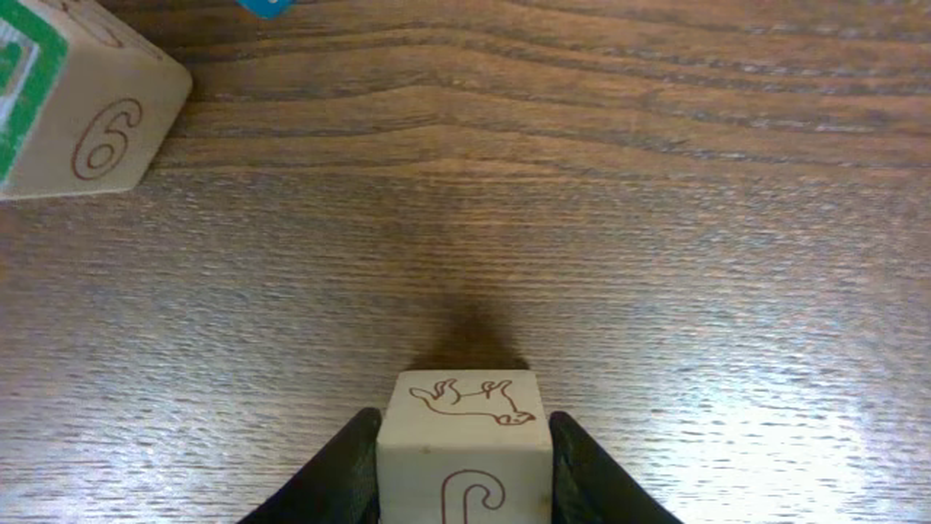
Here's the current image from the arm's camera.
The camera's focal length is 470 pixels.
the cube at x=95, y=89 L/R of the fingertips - left
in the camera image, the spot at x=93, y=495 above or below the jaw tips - below
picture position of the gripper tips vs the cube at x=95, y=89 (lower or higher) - lower
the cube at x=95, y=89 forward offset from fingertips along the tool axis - 1 cm
